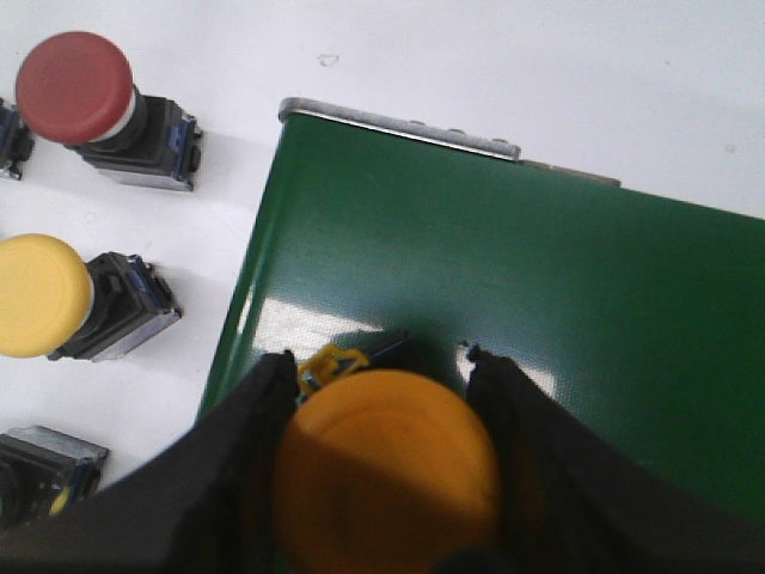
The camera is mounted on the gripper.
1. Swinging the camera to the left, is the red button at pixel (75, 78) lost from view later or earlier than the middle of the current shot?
later
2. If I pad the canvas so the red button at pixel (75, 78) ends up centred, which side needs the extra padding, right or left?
left
